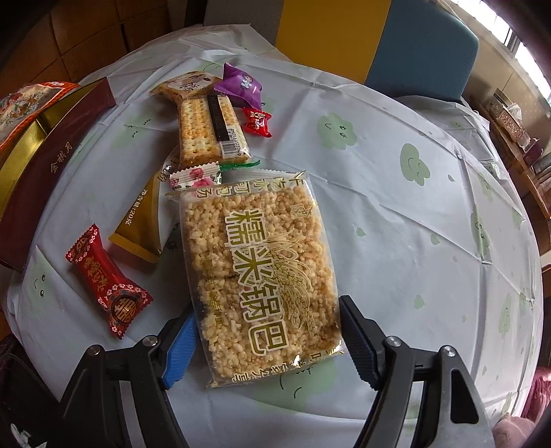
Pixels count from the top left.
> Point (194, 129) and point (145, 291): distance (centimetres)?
11.9
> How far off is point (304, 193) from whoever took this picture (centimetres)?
11.0
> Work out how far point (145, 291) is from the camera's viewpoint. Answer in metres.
0.107
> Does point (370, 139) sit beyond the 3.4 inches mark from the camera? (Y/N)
Y
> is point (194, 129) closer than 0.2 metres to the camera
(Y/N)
Y
